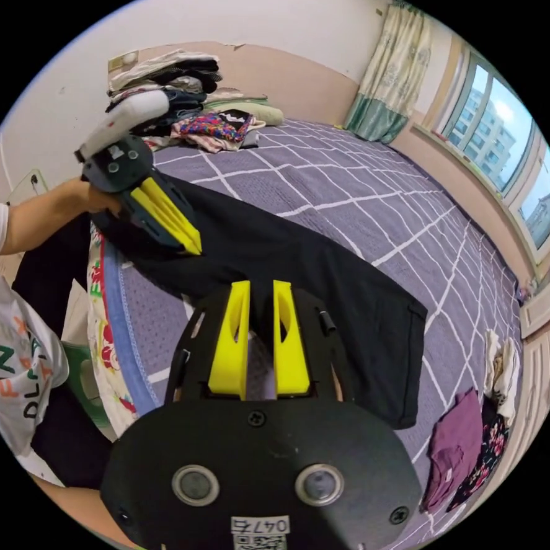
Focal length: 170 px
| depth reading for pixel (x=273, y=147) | 68.2 cm. |
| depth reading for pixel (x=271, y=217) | 38.9 cm. |
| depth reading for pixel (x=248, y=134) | 62.8 cm. |
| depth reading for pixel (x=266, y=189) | 47.4 cm. |
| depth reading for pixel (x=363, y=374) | 23.9 cm. |
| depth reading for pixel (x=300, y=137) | 87.8 cm. |
